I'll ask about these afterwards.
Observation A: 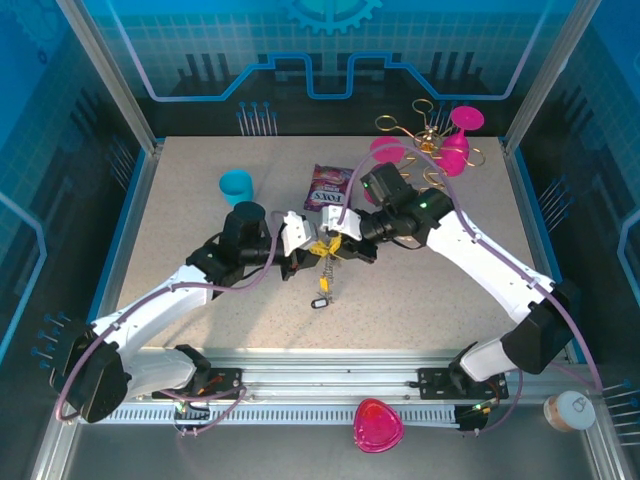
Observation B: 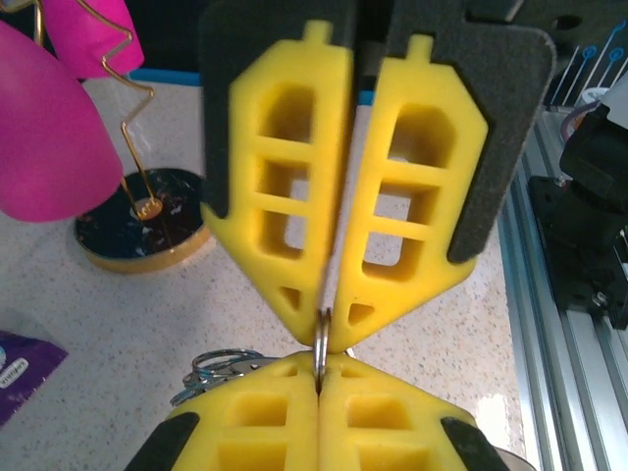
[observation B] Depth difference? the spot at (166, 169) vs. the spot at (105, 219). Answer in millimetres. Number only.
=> 63
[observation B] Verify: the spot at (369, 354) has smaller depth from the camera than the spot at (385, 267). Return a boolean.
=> false
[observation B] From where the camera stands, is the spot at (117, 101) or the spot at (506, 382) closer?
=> spot at (506, 382)
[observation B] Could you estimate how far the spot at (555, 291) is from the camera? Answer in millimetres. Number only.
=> 369
